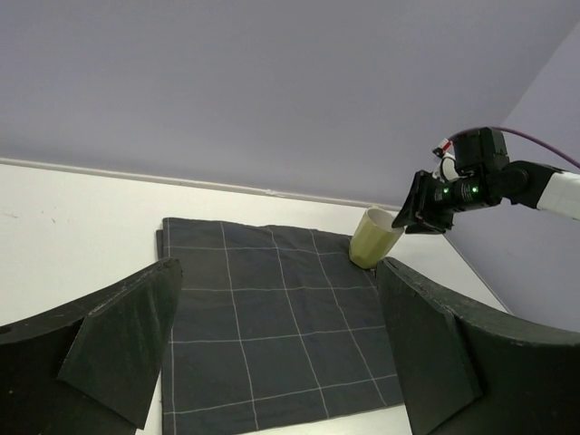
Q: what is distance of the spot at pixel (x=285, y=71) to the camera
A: Somewhere near 67.6 cm.
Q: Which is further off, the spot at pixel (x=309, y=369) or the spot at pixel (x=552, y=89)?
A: I think the spot at pixel (x=552, y=89).
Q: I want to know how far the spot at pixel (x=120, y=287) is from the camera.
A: It's 10.6 cm away.
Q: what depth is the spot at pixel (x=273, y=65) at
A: That's 66.3 cm.
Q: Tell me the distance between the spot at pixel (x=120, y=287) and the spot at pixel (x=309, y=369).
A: That's roughly 44.8 cm.
